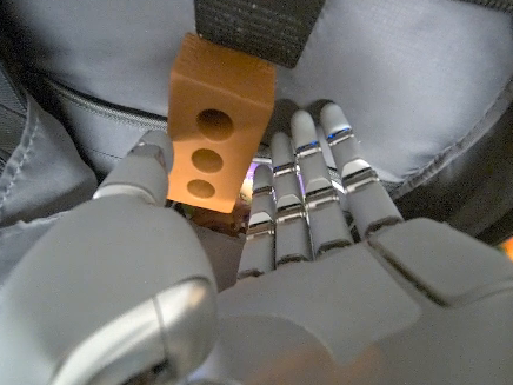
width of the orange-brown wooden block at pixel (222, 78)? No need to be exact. approx. 5 centimeters
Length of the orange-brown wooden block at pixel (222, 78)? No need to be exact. approx. 10 centimeters
